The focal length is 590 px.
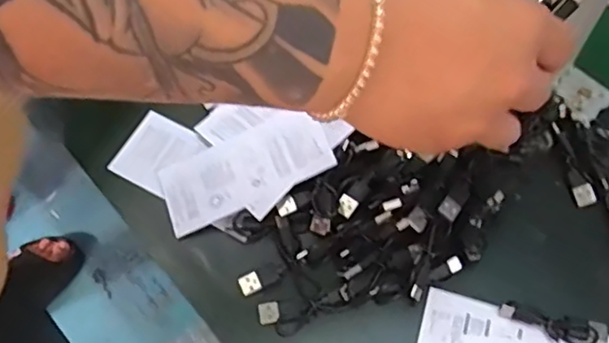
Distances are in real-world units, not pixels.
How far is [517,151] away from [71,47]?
327 millimetres

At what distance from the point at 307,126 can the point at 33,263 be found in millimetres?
932

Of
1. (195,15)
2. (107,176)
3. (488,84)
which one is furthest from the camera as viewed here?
(107,176)

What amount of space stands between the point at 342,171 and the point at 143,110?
16.1 centimetres

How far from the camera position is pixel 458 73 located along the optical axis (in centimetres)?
24.7

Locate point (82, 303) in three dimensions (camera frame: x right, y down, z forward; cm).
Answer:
(-42.9, 25.5, 113.9)

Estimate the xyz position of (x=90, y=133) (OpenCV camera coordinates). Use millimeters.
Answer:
(-160, -28, 441)

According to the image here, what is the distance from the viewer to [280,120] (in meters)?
0.418

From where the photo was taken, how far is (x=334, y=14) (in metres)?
0.218

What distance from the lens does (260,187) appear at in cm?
39.7

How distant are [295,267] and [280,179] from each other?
59 millimetres

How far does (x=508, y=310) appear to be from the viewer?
1.190 ft

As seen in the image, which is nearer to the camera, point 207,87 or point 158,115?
point 207,87

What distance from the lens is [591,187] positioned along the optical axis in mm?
401

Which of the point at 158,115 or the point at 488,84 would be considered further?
the point at 158,115

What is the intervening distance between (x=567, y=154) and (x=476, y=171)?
0.228 ft

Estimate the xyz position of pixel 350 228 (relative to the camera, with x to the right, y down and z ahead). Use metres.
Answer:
(0.031, 0.038, 0.388)

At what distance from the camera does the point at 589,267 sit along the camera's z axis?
38.6 cm

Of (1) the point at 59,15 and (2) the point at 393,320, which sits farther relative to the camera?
(2) the point at 393,320

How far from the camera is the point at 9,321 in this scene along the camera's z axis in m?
1.124

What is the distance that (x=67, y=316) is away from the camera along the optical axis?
1122mm

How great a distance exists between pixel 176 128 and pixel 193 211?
7.2 cm

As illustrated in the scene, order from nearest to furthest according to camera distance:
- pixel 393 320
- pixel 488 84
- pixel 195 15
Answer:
pixel 195 15 < pixel 488 84 < pixel 393 320
